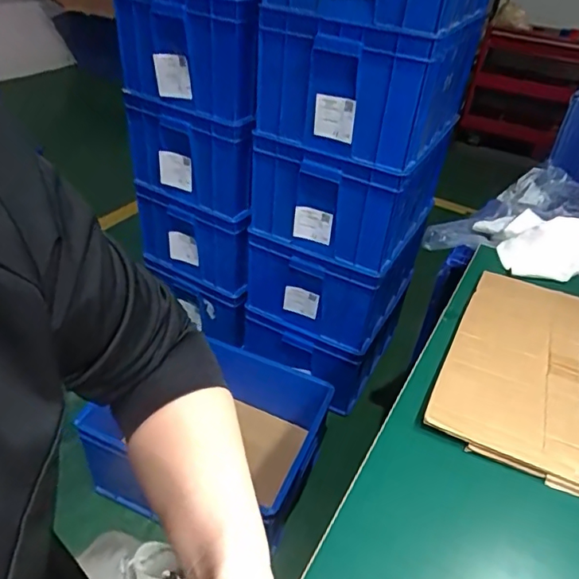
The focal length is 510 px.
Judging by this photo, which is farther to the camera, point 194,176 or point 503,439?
point 194,176

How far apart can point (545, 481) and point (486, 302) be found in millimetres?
294

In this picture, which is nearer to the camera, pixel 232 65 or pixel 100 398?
pixel 100 398

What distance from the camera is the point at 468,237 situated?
0.983 m

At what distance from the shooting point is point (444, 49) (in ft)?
3.244

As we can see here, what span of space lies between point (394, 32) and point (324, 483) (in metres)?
1.340

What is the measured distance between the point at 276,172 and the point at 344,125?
0.231 m

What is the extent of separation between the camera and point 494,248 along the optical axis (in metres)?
0.941

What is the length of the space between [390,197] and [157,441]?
3.175ft

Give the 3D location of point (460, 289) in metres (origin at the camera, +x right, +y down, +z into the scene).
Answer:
(0.279, 0.001, 0.834)

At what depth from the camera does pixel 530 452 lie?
1.841 ft

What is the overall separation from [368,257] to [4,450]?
1.236 metres

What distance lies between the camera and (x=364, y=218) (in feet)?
4.175

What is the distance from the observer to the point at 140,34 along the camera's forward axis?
4.290ft

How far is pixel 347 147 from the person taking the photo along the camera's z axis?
1.173m

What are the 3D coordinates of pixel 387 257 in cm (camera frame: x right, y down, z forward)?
(26.7, -8.8, 138.5)

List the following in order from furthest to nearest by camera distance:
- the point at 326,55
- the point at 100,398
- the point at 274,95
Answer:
the point at 274,95, the point at 326,55, the point at 100,398

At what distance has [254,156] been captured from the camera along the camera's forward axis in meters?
1.300

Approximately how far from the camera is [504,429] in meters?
0.585

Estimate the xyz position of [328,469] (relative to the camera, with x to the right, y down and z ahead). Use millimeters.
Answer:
(128, 599, 1692)

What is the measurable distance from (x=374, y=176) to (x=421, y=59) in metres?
0.261

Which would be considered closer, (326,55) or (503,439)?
(503,439)

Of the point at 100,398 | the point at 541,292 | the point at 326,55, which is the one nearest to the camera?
the point at 100,398
